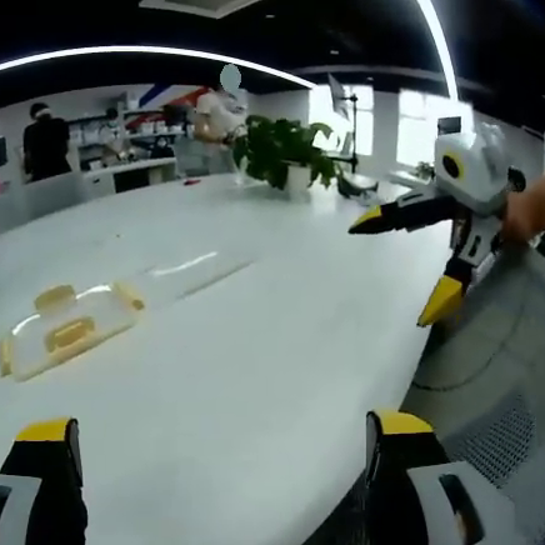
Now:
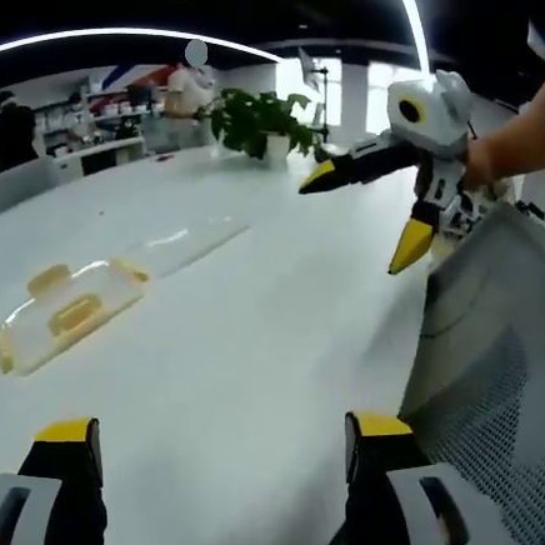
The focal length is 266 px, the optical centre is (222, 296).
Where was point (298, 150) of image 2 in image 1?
[319, 182]
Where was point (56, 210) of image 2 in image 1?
[78, 228]
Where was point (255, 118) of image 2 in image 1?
[277, 147]
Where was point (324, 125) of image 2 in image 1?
[353, 155]
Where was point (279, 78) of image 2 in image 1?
[312, 104]
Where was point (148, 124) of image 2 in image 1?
[182, 145]
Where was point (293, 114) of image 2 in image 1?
[315, 144]
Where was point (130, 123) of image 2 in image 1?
[164, 142]
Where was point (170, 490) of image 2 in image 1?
[118, 503]
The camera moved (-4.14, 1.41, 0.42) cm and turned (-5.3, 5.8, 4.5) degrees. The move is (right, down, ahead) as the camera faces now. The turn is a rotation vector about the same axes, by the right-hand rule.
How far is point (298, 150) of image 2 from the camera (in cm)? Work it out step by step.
Match in image 1: (319, 182)
Lens distortion: too large to triangulate
Depth ≈ 77.8 cm
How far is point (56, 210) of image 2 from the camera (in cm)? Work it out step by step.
Match in image 1: (78, 228)
Lens distortion: too large to triangulate
Depth ≈ 58.8 cm
